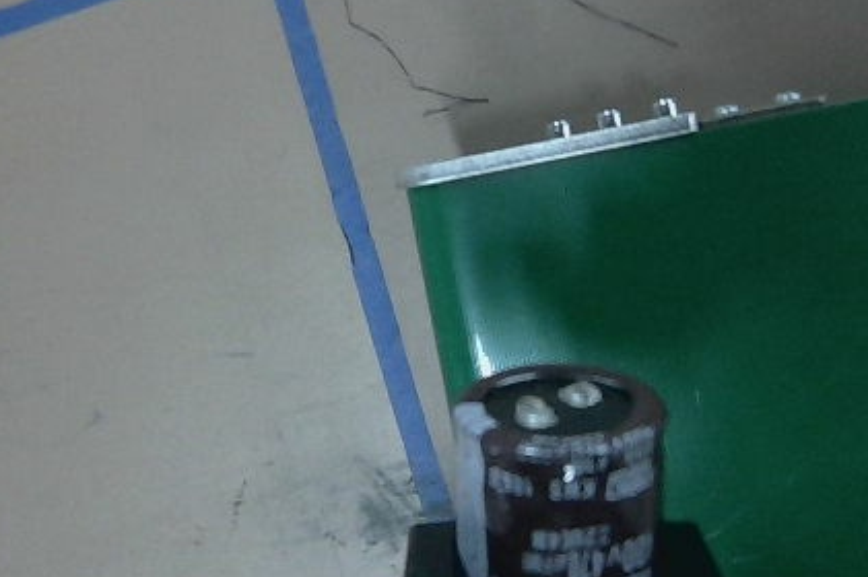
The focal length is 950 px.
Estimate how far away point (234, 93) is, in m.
0.335
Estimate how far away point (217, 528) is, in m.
0.345
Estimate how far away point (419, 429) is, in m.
0.334
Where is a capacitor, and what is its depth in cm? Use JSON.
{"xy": [557, 489], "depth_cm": 12.6}
